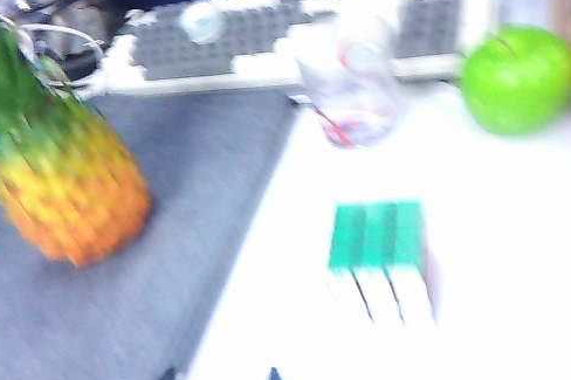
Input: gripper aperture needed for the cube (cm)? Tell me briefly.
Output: That'd be about 5.3 cm.
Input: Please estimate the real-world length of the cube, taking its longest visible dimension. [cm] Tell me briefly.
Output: 7.5 cm, roughly.
